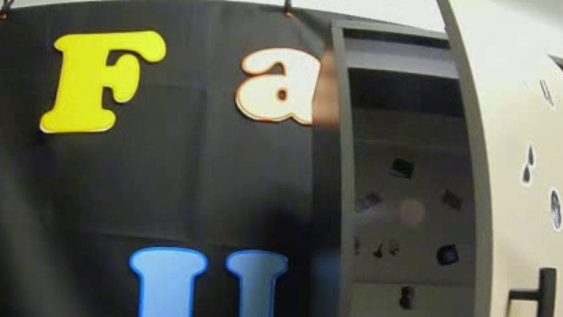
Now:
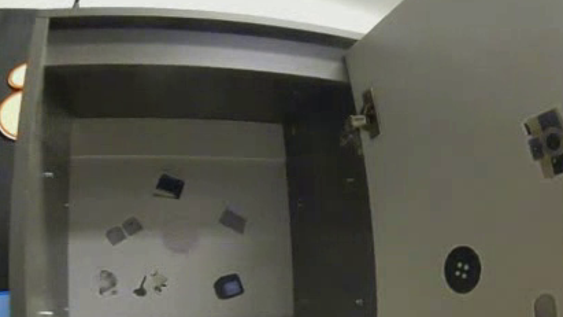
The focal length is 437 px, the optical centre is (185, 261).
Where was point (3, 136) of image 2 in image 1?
[245, 116]
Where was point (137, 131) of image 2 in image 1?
[372, 118]
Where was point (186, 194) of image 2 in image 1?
[416, 175]
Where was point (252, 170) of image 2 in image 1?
[463, 158]
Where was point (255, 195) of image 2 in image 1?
[466, 179]
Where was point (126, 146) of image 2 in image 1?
[364, 131]
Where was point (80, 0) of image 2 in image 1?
out of view
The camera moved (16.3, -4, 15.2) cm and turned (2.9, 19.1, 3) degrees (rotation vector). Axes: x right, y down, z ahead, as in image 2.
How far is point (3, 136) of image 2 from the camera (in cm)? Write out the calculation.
Match in image 1: (245, 116)
Lens distortion: too large to triangulate
Depth: about 77.7 cm
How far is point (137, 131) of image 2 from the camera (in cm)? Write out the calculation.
Match in image 1: (372, 118)
Lens distortion: too large to triangulate
Depth: about 72.2 cm
